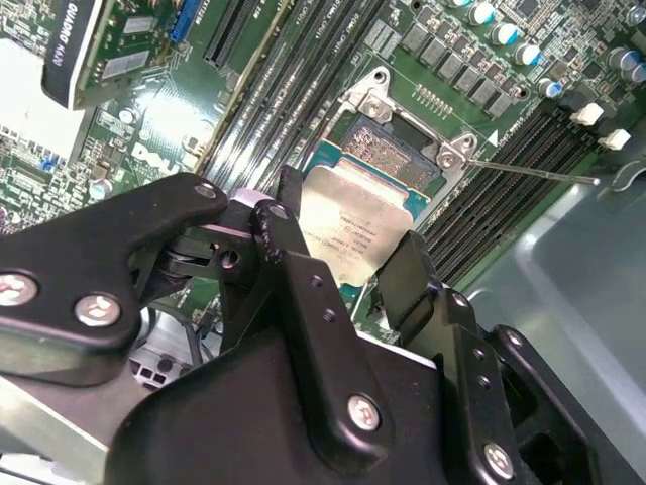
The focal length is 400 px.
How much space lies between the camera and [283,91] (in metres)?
0.190

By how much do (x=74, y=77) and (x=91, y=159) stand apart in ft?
0.319

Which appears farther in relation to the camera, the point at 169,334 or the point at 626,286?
the point at 169,334

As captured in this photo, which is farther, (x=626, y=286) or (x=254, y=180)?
(x=254, y=180)

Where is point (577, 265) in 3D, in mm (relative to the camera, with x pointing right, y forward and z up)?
(125, 192, -12)

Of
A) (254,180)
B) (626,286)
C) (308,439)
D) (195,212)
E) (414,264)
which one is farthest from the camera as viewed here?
(254,180)

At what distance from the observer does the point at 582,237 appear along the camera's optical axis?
199 millimetres

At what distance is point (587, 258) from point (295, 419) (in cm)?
18.4

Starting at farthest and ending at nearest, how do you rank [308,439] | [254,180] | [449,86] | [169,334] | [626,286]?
[169,334]
[254,180]
[449,86]
[626,286]
[308,439]

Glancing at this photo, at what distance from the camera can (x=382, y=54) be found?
18.3 cm

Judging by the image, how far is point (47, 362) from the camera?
0.055 meters

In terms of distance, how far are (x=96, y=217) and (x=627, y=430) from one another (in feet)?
0.582

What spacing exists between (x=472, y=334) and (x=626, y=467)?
40 mm

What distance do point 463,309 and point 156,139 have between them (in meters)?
0.170

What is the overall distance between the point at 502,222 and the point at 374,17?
0.128 meters

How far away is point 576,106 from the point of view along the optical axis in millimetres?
175

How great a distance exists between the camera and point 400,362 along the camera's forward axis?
0.286ft

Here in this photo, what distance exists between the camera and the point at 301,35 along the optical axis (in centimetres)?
17.9

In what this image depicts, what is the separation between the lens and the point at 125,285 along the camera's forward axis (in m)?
0.066

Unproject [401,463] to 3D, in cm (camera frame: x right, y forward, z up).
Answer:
(1.3, 6.5, -3.6)

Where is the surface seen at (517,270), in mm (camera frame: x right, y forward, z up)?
(110, 222, -17)

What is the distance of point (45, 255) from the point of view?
2.49 inches

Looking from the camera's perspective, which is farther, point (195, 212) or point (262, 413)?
point (195, 212)
